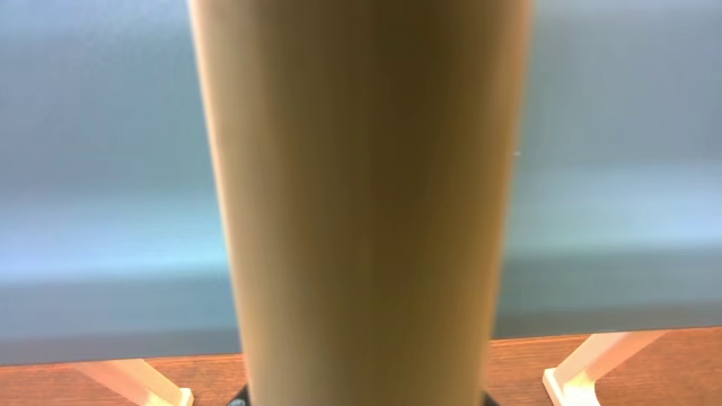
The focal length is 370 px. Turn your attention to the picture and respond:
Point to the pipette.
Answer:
[361, 192]

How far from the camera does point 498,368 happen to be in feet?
0.936

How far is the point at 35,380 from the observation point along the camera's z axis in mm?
293

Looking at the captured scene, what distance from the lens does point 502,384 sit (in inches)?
10.80

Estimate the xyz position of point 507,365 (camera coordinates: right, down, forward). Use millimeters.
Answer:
(115, 124, 286)

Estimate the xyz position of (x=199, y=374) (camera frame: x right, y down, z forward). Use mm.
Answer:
(-125, 131, 286)

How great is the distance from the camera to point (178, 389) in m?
0.265

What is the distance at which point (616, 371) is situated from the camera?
0.277 m

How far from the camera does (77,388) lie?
28.5 cm

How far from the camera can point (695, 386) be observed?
0.878 ft

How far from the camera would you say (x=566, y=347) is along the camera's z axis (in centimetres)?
29.4
